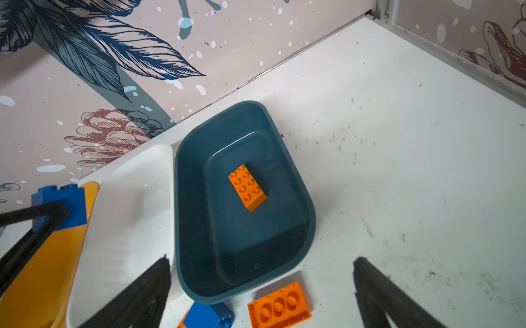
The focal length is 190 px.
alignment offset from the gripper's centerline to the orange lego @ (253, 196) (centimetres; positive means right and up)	-1.0, -7.2
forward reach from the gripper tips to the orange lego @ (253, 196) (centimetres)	15.1
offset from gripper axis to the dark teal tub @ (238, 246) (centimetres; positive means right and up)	-3.0, -12.5
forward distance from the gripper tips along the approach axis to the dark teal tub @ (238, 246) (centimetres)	11.6
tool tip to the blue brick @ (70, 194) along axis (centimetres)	10.5
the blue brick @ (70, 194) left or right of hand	left
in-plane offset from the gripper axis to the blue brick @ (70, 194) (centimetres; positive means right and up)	-20.7, -3.3
